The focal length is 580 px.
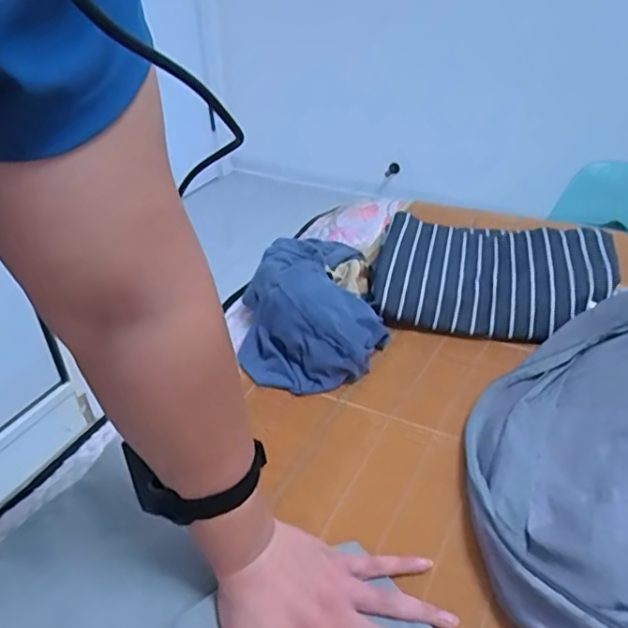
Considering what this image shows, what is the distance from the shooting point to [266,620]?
45.1cm

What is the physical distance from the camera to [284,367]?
0.720m

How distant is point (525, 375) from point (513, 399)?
0.140 ft

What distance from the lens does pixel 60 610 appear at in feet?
1.619

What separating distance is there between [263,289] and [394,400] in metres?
0.216

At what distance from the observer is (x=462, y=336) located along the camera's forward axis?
2.494 ft

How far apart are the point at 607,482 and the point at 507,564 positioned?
130 mm

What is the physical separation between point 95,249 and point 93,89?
0.075 meters

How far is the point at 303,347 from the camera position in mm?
707

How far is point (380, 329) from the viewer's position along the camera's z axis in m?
0.738

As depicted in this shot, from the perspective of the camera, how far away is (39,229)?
0.278 metres

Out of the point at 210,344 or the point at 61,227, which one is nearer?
the point at 61,227

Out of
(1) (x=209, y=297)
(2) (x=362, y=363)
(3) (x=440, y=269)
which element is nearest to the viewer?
(1) (x=209, y=297)

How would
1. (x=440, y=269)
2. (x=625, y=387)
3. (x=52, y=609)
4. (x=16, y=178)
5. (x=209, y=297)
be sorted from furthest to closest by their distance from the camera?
(x=440, y=269), (x=625, y=387), (x=52, y=609), (x=209, y=297), (x=16, y=178)

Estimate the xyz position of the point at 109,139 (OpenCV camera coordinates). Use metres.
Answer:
(-0.098, -0.084, 0.280)

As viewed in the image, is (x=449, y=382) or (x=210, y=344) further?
(x=449, y=382)

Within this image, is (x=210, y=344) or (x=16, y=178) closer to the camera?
(x=16, y=178)

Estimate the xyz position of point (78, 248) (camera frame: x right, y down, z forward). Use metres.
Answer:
(-0.115, -0.032, 0.286)

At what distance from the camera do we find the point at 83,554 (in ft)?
1.720

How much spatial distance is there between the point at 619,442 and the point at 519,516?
0.127 m

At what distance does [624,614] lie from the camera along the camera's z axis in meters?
0.418

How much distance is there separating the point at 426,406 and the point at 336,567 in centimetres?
24.1

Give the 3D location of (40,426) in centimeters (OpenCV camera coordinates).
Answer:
(-58.9, 24.1, 125.6)
